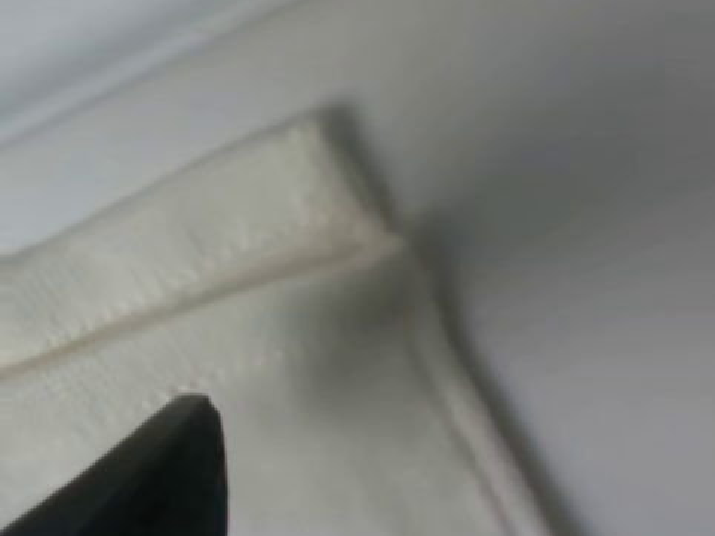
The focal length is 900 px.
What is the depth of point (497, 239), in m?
0.141
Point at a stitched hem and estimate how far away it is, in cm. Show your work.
Position in the image: (224, 251)
Edge pixels: (156, 183), (195, 299)
Apparent span = sqrt((195 - 156)**2 + (299 - 183)**2) = 122 px
True span ~ 1.9 cm
Depth = focal length * true span / apparent span = 900 * 1.9 / 122 = 14.0 cm
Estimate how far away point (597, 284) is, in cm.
14.5
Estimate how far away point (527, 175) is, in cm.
13.8
